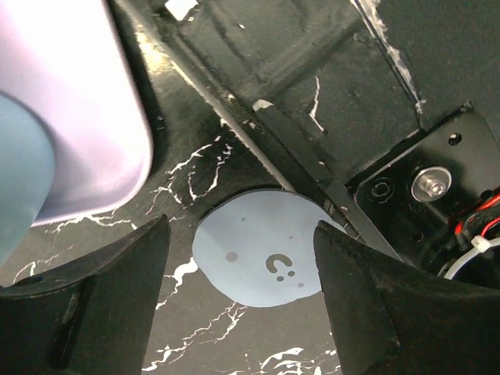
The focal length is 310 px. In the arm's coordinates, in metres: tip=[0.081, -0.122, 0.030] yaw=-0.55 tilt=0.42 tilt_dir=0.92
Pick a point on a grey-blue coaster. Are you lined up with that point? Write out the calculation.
Grey-blue coaster: pixel (254, 250)
Spot straight below the gripper: (239, 211)
Gap right in the picture ≈ 0.008 m
Gap up in the picture ≈ -0.026 m
Picture right, in the arm's axes = (cos(yaw), sin(yaw)) = (cos(-0.55), sin(-0.55)) = (0.853, -0.523)
Picture up, in the arm's axes = (-sin(yaw), cos(yaw)) = (0.523, 0.853)
Move = gap right × picture right + gap up × picture up = 0.008 × (0.853, -0.523) + (-0.026) × (0.523, 0.853) = (-0.007, -0.026) m
Goal = tip + move = (0.081, -0.122) + (-0.007, -0.026) = (0.074, -0.148) m
Distance to move = √((-0.007)² + (-0.026)²) = 0.027 m
Lined up (within 0.02 m)? 0.027 ≥ 0.02, so no
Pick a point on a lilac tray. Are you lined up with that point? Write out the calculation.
Lilac tray: pixel (63, 62)
Spot straight below the gripper: (239, 211)
Gap right in the picture ≈ -0.072 m
Gap up in the picture ≈ 0.074 m
Picture right, in the arm's axes = (cos(yaw), sin(yaw)) = (cos(-0.55), sin(-0.55)) = (0.853, -0.523)
Picture up, in the arm's axes = (-sin(yaw), cos(yaw)) = (0.523, 0.853)
Move = gap right × picture right + gap up × picture up = -0.072 × (0.853, -0.523) + 0.074 × (0.523, 0.853) = (-0.023, 0.101) m
Goal = tip + move = (0.081, -0.122) + (-0.023, 0.101) = (0.058, -0.021) m
Distance to move = √((-0.023)² + 0.101²) = 0.104 m
Lined up (within 0.02 m)? 0.104 ≥ 0.02, so no
